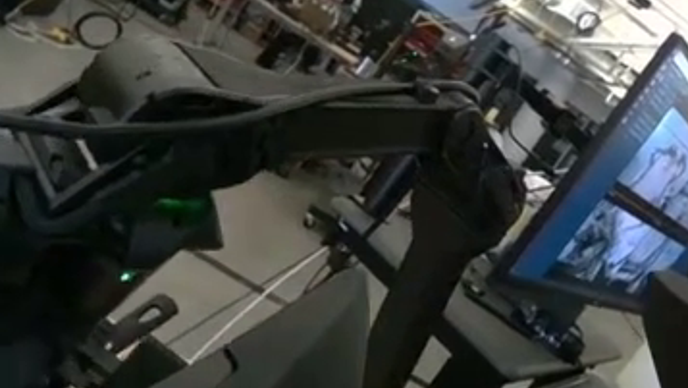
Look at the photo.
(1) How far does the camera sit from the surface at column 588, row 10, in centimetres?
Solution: That's 433.8 cm.
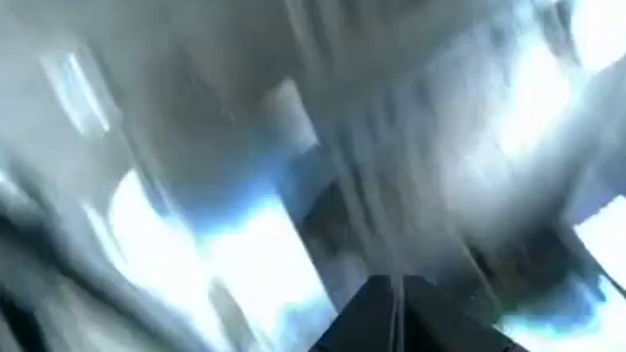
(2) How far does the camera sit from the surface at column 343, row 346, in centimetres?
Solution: That's 7.4 cm.
